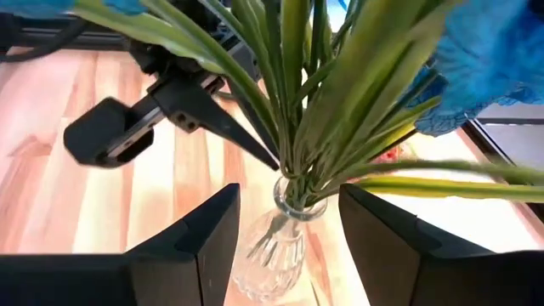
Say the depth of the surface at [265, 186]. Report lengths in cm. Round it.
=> About 34 cm.
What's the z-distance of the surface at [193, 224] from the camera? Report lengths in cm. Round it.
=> About 7 cm.
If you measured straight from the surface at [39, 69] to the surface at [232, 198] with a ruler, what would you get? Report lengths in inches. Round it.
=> About 18 in.
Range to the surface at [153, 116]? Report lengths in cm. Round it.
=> About 18 cm.
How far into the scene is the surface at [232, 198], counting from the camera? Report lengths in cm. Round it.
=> About 9 cm.
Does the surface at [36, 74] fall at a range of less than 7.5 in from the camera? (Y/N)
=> N.
